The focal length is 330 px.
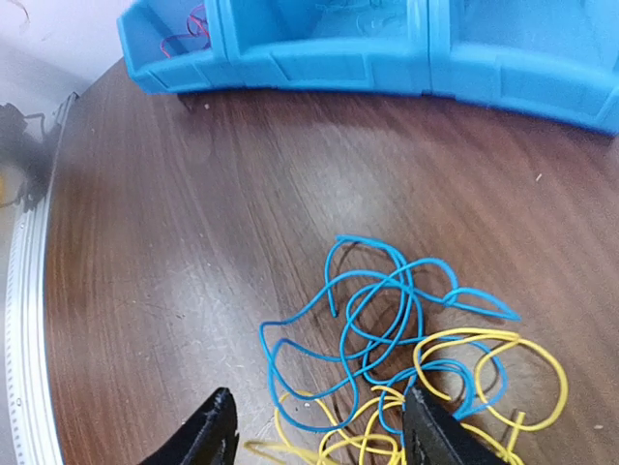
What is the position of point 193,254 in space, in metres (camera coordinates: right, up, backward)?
(-0.089, -0.018, -0.232)

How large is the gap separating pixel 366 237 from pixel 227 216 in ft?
0.341

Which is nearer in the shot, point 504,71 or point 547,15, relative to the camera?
point 504,71

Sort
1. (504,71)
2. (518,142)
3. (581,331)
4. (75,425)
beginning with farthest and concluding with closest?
(75,425) → (518,142) → (504,71) → (581,331)

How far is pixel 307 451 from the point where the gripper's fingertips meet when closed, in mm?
90

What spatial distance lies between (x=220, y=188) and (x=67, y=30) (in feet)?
1.872

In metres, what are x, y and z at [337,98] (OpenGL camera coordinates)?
(0.018, 0.105, -0.246)

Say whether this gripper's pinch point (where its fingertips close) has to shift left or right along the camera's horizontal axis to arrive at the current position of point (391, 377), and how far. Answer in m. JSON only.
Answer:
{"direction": "right", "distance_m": 0.038}

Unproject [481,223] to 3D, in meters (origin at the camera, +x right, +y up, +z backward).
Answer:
(0.095, 0.004, -0.171)

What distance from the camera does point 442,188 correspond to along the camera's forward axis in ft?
0.615

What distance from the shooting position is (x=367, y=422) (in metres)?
0.149

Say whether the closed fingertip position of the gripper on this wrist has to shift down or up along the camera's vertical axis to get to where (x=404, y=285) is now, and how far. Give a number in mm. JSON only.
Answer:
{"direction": "up", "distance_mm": 25}

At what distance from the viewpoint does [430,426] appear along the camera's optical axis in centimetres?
6.8

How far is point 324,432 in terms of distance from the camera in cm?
15.4

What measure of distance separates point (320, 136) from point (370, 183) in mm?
59

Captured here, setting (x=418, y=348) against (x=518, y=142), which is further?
(x=518, y=142)

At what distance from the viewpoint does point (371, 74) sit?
19.6cm

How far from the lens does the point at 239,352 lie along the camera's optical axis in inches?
7.45

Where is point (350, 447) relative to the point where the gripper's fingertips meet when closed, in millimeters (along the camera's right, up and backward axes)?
(17, -59, -54)

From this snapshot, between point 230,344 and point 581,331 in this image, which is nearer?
point 581,331

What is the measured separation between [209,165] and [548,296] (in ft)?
0.860

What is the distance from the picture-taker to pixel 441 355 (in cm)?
15.2

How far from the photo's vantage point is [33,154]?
41.0cm

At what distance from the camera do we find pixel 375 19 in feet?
0.896

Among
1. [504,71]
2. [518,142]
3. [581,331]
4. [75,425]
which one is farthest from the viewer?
[75,425]

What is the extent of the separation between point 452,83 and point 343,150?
87mm

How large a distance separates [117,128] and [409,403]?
441mm
